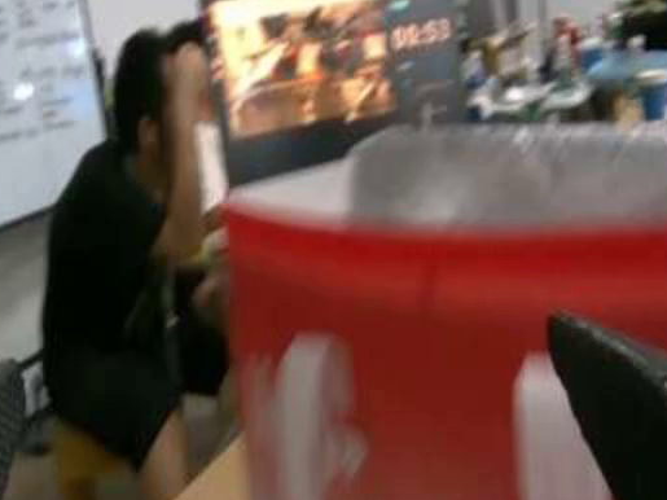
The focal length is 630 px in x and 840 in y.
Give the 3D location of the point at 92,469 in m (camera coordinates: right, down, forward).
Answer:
(-0.691, 0.475, 1.704)

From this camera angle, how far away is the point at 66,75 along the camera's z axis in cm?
261.4

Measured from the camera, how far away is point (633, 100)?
2.102m

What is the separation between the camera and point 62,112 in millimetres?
2604

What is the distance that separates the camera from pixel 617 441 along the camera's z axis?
0.351 feet

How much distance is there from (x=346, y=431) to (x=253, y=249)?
81 millimetres

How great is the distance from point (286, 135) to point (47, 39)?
1.608m

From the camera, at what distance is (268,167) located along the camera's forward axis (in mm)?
1425

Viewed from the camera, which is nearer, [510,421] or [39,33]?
[510,421]

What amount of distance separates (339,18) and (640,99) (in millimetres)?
1057

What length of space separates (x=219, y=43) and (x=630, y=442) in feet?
4.395

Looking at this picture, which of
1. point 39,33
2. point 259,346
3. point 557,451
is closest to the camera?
point 557,451

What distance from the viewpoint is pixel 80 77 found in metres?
2.688

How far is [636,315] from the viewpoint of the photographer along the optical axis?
20.9 centimetres

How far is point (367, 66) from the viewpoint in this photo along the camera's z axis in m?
1.479

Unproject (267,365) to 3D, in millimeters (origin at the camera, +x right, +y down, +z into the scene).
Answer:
(-34, 45, 321)

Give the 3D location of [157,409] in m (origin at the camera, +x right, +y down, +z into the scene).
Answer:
(-0.463, 0.317, 1.597)

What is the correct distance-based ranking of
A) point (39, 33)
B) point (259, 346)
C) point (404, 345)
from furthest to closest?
point (39, 33) > point (259, 346) > point (404, 345)

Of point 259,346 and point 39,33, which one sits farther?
point 39,33

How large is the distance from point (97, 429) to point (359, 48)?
0.984 meters

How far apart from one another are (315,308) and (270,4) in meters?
1.190

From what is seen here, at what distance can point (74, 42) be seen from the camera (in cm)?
265.5

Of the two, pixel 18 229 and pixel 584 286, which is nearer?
pixel 584 286
